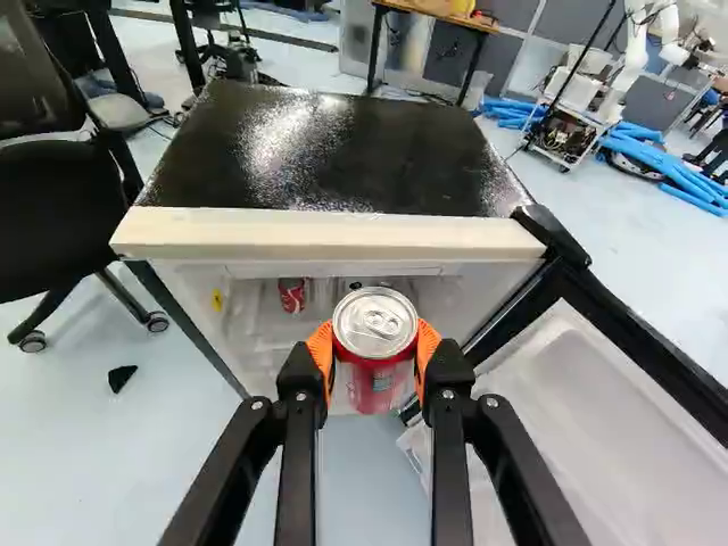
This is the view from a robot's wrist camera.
### please estimate depth for the smaller-looking red can at <292, 296>
Report lengths in meters. Number only.
0.60

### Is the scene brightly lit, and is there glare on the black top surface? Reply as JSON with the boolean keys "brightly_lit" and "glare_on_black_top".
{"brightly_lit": true, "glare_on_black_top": true}

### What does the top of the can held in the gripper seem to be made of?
Shiny silver metal

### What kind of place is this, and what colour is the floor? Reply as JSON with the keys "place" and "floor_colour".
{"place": "robotics lab or workshop", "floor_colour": "pale blue-grey"}

